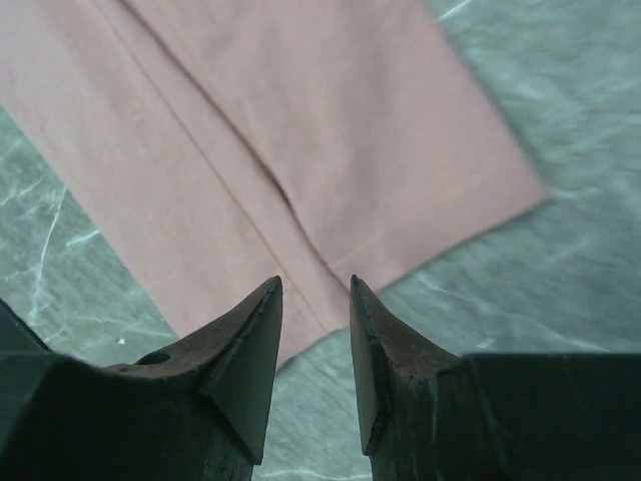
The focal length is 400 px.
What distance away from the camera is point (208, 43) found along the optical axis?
212 mm

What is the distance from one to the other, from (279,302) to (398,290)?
8.8 cm

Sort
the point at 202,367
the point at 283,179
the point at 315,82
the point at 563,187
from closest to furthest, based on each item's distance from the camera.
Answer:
the point at 202,367
the point at 563,187
the point at 315,82
the point at 283,179

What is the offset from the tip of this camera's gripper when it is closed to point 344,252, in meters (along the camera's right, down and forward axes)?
(0.014, -0.011, 0.072)

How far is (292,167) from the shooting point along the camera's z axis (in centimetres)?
21.6

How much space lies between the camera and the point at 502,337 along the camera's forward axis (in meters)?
0.207

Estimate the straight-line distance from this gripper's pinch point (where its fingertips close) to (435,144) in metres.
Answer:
0.094

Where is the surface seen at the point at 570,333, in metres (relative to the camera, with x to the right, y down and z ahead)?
(0.121, 0.047, 0.195)

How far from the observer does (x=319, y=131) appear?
0.205m

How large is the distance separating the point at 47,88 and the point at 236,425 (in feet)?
0.910

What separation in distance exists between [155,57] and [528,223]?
22.1 centimetres

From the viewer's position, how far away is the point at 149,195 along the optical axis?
0.835 ft

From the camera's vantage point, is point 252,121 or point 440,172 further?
point 252,121

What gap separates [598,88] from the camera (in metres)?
0.164

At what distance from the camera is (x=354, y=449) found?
0.260 meters

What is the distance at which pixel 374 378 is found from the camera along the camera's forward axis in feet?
0.245

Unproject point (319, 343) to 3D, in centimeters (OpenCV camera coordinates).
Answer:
(-0.5, 6.5, 24.4)

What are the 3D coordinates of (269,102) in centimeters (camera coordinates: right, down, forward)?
(-3.1, -7.2, 21.0)

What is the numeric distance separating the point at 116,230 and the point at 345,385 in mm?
187

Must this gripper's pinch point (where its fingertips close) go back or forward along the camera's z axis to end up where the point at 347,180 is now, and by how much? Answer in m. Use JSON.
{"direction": "forward", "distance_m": 0.059}

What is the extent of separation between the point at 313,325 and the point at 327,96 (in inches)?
5.19

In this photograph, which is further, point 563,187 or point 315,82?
point 315,82

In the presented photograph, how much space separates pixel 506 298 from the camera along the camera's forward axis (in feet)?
0.658

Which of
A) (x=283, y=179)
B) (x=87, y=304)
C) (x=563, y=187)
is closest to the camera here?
(x=563, y=187)

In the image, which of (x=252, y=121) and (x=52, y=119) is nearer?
(x=252, y=121)

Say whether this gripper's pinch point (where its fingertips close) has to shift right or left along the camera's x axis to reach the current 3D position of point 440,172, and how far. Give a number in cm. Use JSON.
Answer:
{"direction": "right", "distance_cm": 6.0}
